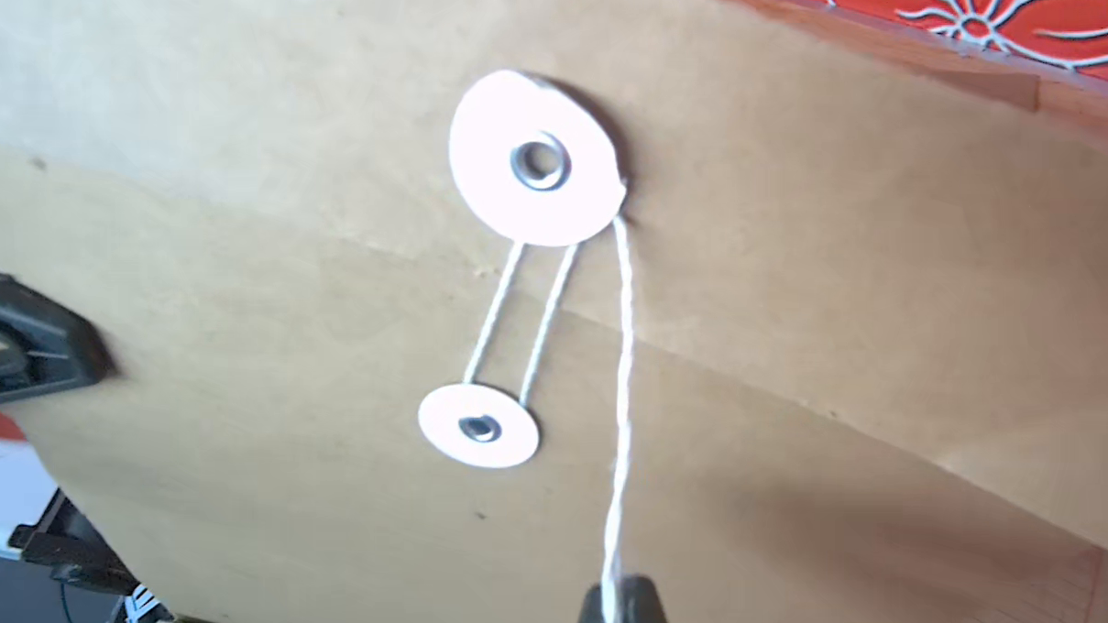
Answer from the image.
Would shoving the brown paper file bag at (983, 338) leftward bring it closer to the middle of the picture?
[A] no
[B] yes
[B] yes

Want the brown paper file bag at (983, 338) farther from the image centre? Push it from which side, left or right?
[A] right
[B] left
[B] left

